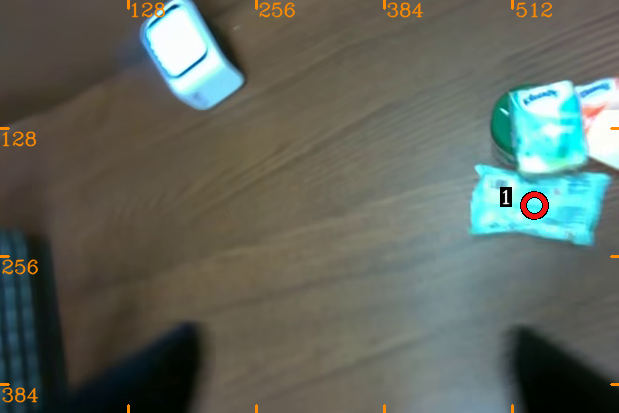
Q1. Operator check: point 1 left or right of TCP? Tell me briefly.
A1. To reach point 1, the hand has to go right.

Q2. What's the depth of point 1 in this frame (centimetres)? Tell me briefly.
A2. The distance from the camera to point 1 is 38.5cm.

